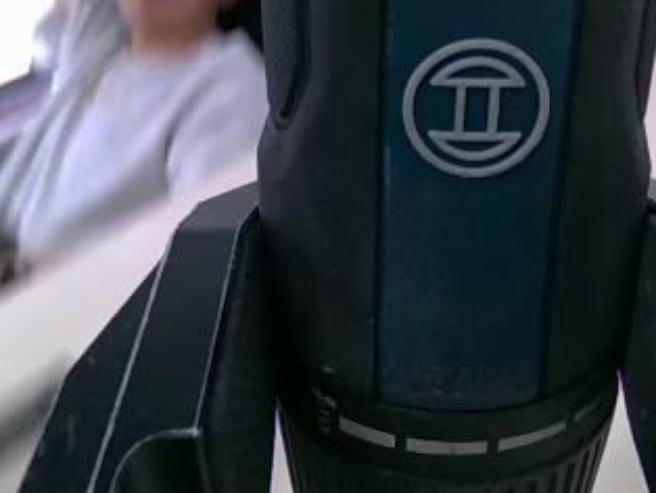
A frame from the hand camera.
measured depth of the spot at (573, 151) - 67 mm.
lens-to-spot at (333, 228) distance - 72 mm.
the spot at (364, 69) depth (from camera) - 65 mm.
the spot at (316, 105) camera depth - 68 mm.
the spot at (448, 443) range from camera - 80 mm.
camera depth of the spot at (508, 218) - 69 mm.
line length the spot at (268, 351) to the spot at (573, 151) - 36 mm.
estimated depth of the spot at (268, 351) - 83 mm.
